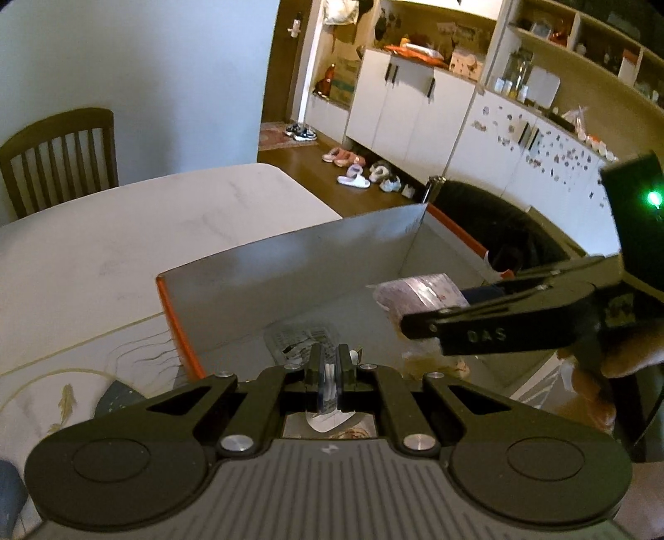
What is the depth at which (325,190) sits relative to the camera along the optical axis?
6.808 feet

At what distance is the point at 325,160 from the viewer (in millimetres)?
2401

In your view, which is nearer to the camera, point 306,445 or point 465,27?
point 306,445

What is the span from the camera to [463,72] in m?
1.569

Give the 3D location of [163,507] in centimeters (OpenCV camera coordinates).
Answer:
(-2.8, 3.9, 3.6)

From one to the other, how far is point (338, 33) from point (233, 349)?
309.5 centimetres

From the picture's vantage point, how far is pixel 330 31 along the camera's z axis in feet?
7.355

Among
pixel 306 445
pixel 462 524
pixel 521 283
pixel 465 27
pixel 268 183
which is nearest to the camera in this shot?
pixel 462 524

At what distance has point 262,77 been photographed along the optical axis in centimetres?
102.0

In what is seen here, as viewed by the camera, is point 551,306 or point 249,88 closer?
point 551,306

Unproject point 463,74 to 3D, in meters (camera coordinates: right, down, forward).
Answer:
(0.875, -1.310, 1.572)

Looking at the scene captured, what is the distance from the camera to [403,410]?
2.84 inches

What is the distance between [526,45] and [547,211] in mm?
1129

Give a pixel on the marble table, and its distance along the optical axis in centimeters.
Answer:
[145,232], 35.9 centimeters

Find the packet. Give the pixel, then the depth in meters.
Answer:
[419, 288], 0.232 meters

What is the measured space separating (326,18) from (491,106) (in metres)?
1.768

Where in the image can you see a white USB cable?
[328, 376]

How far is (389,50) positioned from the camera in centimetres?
176.6

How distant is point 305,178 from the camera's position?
7.046ft

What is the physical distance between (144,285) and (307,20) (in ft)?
9.928
